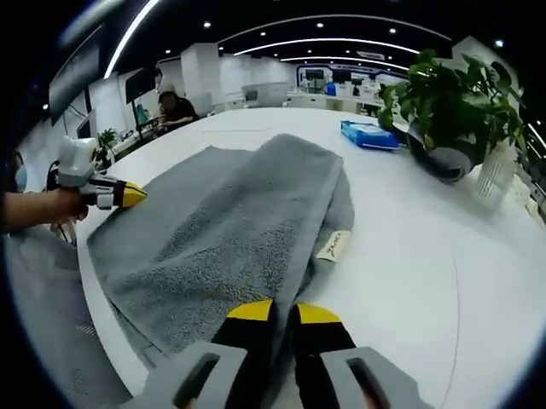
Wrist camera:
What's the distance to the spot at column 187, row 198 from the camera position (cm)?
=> 21.6 cm
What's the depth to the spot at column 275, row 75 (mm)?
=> 4885 mm
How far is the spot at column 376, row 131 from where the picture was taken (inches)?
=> 14.1 in
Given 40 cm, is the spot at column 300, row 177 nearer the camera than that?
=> Yes
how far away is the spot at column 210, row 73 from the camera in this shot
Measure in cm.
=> 287.3 cm
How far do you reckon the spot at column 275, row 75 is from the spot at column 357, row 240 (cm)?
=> 694.7 cm
